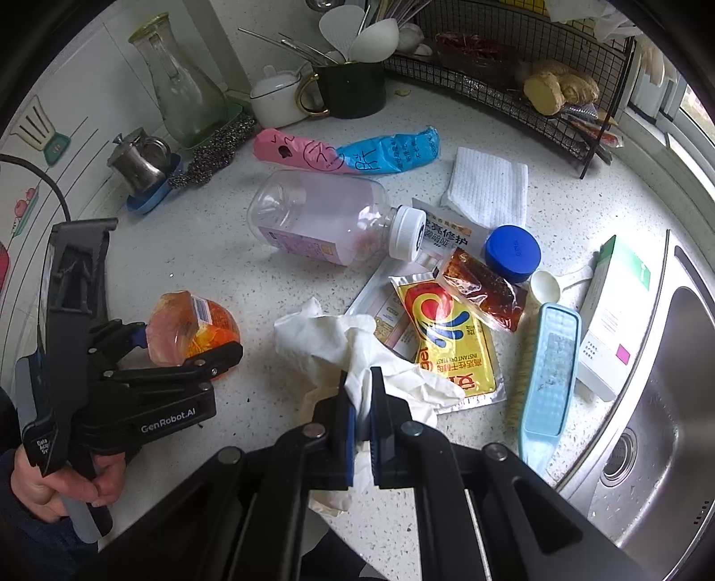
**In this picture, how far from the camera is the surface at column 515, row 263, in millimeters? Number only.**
160

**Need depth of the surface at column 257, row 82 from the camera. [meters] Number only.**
0.245

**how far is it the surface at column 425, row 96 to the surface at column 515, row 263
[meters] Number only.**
0.287

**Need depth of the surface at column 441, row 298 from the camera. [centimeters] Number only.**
17.1

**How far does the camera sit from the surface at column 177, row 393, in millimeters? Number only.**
117

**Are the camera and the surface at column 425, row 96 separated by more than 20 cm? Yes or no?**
Yes

